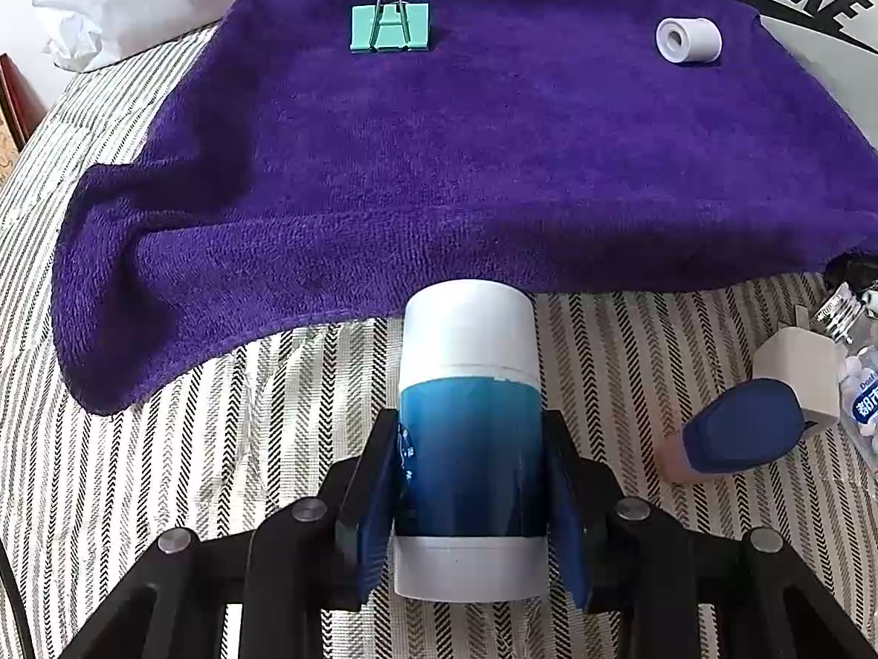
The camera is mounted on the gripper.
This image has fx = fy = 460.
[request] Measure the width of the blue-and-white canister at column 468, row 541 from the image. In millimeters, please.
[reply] around 32 millimeters
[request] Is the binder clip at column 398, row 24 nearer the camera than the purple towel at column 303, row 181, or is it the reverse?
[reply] the purple towel
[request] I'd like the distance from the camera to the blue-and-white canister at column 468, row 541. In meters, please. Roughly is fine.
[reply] around 0.09 meters
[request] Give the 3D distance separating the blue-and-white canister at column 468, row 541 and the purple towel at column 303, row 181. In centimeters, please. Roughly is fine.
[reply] around 14 centimeters
